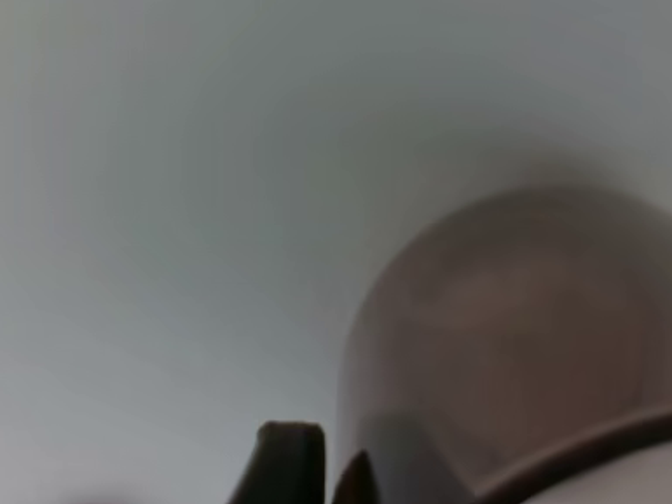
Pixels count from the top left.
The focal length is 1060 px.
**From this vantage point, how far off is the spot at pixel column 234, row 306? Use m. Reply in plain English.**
In this image, the depth of the spot at pixel column 234, row 306 is roughly 0.171m.

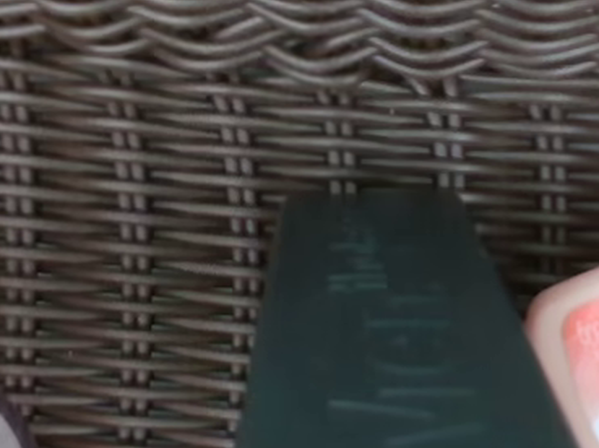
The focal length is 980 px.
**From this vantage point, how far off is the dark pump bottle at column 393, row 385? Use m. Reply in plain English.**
In this image, the depth of the dark pump bottle at column 393, row 385 is roughly 0.097m.

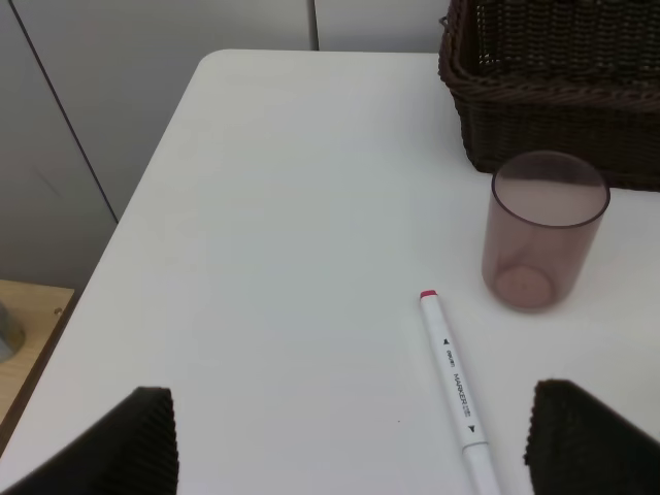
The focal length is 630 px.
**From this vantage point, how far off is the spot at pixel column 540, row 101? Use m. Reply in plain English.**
In this image, the depth of the spot at pixel column 540, row 101 is roughly 0.448m.

